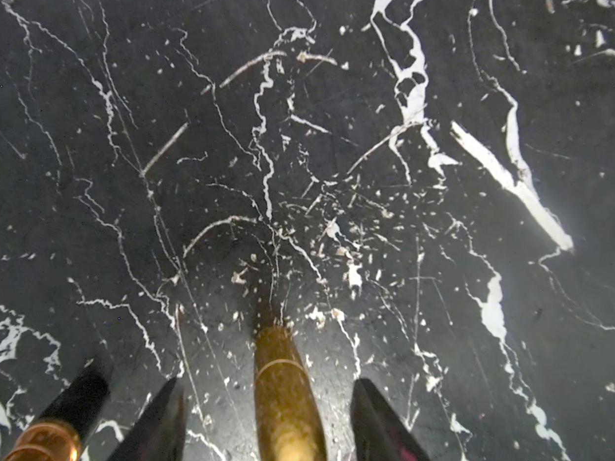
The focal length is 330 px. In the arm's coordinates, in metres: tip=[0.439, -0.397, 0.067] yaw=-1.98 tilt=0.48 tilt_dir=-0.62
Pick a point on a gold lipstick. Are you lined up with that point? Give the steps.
Gold lipstick: at (289, 412)
Going straight down, the gripper lands at: (273, 397)
Gap right in the picture ≈ 0.003 m
Gap up in the picture ≈ 0.000 m
Picture right, in the arm's axes = (cos(yaw), sin(yaw)) = (cos(-1.98), sin(-1.98)) = (-0.398, -0.917)
Picture up, in the arm's axes = (-sin(yaw), cos(yaw)) = (0.917, -0.398)
Move = gap right · picture right + gap up · picture up = 0.003 · (-0.398, -0.917) + 0.000 · (0.917, -0.398) = (-0.001, -0.003) m
New position = tip + move = (0.439, -0.397) + (-0.001, -0.003) = (0.438, -0.400) m
Length of the move = √((-0.001)² + (-0.003)²) = 0.003 m
Lined up (within 0.02 m)? 0.003 < 0.02, so yes
